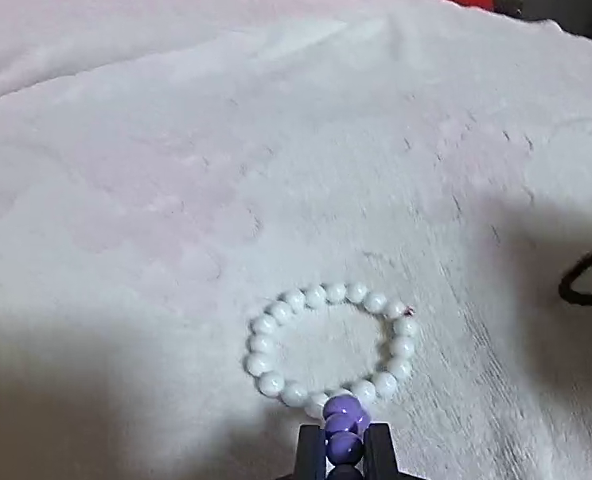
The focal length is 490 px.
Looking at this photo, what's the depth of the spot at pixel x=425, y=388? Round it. 17 cm
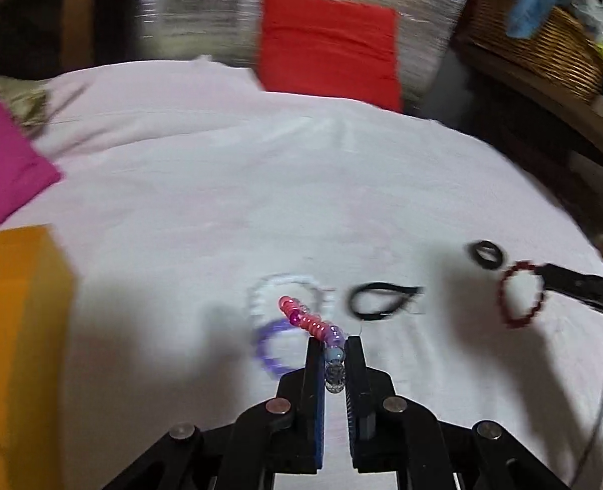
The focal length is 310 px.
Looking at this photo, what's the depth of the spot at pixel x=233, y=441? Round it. 6 cm
